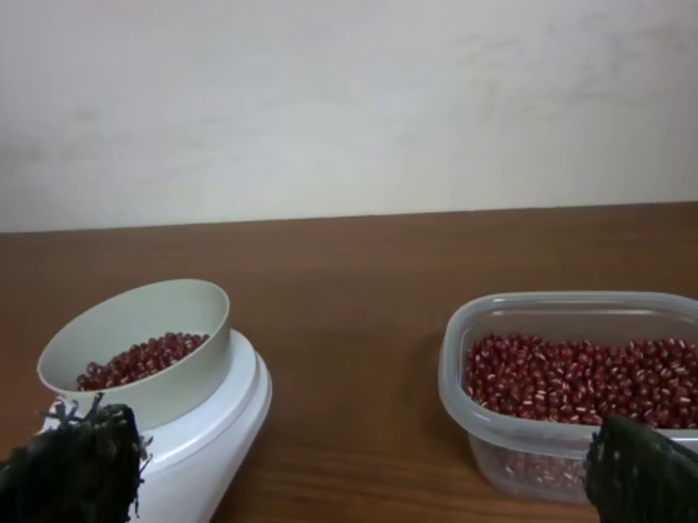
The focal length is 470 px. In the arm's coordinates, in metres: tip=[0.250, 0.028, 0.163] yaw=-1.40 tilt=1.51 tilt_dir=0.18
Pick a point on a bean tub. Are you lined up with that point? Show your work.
Bean tub: at (617, 385)
Spot straight below the gripper: below the image
Gap right in the image ≈ 0.122 m
Gap up in the image ≈ 0.137 m
Image right, in the arm's axes = (cos(yaw), sin(yaw)) = (cos(-1.40), sin(-1.40)) = (0.170, -0.985)
Image up, in the arm's axes = (-sin(yaw), cos(yaw)) = (0.985, 0.170)
Move = gap right × image right + gap up × image up = 0.122 × (0.170, -0.985) + 0.137 × (0.985, 0.170) = (0.156, -0.097) m
Goal = tip + move = (0.250, 0.028) + (0.156, -0.097) = (0.406, -0.069) m
Distance to move = √(0.156² + (-0.097)²) = 0.184 m
Lined up (within 0.02 m)? 0.184 ≥ 0.02, so no
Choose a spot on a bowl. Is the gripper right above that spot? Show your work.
Bowl: at (144, 349)
Spot straight below the gripper: below the image
Gap right in the image ≈ -0.190 m
Gap up in the image ≈ 0.211 m
Image right, in the arm's axes = (cos(yaw), sin(yaw)) = (cos(-1.40), sin(-1.40)) = (0.170, -0.985)
Image up, in the arm's axes = (-sin(yaw), cos(yaw)) = (0.985, 0.170)
Move = gap right × image right + gap up × image up = -0.190 × (0.170, -0.985) + 0.211 × (0.985, 0.170) = (0.176, 0.223) m
Goal = tip + move = (0.250, 0.028) + (0.176, 0.223) = (0.426, 0.251) m
Distance to move = √(0.176² + 0.223²) = 0.284 m
Lined up (within 0.02 m)? 0.284 ≥ 0.02, so no
